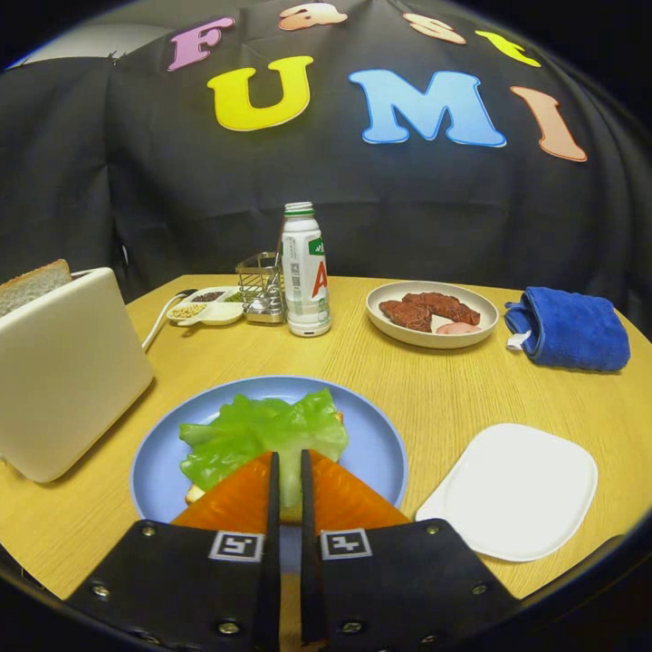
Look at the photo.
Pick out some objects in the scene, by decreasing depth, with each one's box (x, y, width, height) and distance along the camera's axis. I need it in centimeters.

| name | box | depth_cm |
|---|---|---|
| white plastic tray | [167, 286, 77, 39] | 50.2 |
| metal wire basket | [235, 252, 51, 71] | 44.6 |
| brown meat piece | [403, 292, 77, 34] | 42.7 |
| brown meat piece | [379, 301, 52, 31] | 40.7 |
| white bottle | [282, 202, 49, 135] | 39.2 |
| white bowl | [366, 282, 133, 67] | 38.5 |
| blue plate | [130, 376, 278, 197] | 20.6 |

